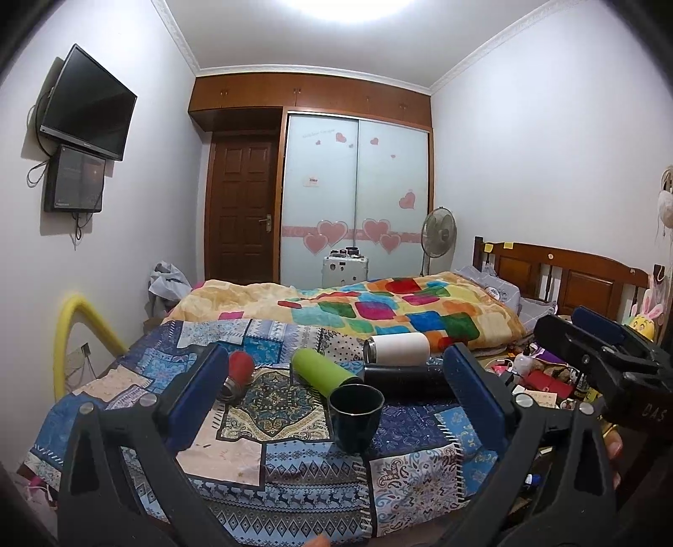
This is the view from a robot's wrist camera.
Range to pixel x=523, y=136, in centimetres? 118.0 centimetres.
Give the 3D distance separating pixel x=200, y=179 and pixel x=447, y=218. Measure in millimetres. 2693 millimetres.
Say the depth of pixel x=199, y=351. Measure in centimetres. 67.9 centimetres.
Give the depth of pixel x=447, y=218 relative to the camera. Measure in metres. 2.013 metres.
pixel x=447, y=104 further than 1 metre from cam Yep.
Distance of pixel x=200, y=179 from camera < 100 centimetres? Nope.
